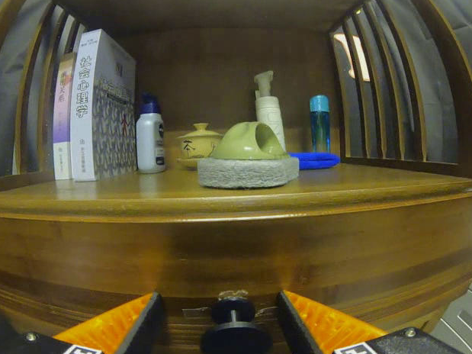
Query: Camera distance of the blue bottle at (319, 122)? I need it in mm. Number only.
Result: 407
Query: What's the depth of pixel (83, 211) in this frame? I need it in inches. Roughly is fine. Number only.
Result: 6
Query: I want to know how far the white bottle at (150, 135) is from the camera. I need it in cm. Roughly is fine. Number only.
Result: 35
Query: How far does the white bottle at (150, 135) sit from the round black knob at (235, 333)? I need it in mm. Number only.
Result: 322
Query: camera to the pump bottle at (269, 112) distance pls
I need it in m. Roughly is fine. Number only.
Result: 0.41
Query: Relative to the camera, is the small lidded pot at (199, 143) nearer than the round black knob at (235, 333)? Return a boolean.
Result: False
